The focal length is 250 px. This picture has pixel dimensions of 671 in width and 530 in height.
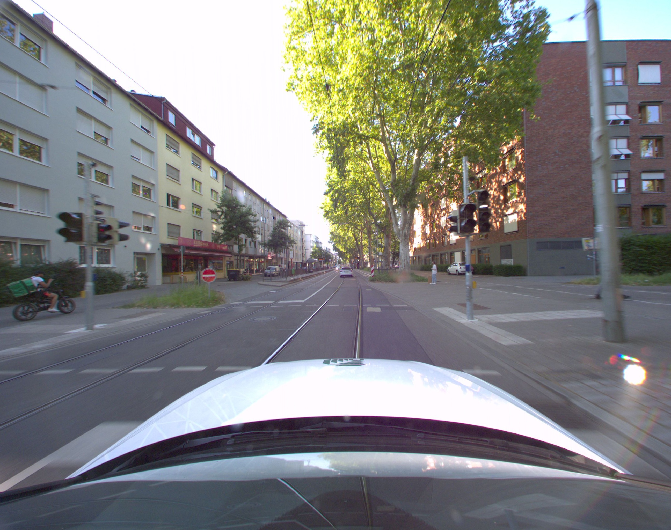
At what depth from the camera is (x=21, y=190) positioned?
1307 centimetres

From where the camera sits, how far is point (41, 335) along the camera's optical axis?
6.34 meters

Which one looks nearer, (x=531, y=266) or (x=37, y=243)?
(x=37, y=243)

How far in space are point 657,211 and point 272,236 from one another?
155 feet

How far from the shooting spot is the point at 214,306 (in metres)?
10.6

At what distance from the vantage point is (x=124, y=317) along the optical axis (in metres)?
8.63

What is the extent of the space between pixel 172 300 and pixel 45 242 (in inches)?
406

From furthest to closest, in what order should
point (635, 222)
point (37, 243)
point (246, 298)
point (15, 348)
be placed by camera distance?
1. point (635, 222)
2. point (37, 243)
3. point (246, 298)
4. point (15, 348)

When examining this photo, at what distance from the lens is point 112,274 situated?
16219 millimetres

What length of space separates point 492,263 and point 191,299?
27.4 meters

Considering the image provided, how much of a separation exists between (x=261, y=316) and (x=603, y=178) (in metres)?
8.63

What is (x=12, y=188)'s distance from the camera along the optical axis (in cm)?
1278

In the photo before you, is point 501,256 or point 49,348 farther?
point 501,256

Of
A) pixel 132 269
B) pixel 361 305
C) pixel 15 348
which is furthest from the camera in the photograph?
pixel 132 269

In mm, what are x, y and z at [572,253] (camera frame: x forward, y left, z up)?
(22282, -20643, 848)

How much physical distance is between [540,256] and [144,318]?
28165 mm

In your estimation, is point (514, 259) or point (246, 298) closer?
point (246, 298)

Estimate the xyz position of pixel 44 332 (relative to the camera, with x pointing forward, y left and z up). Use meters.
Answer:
(6.59, 7.77, -1.79)

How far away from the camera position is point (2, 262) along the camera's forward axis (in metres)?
11.1

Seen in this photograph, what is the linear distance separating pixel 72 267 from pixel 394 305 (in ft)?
57.0

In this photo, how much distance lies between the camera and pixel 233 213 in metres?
29.6

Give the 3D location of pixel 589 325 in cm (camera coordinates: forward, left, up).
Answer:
(565, -562, -138)

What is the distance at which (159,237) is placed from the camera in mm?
22671
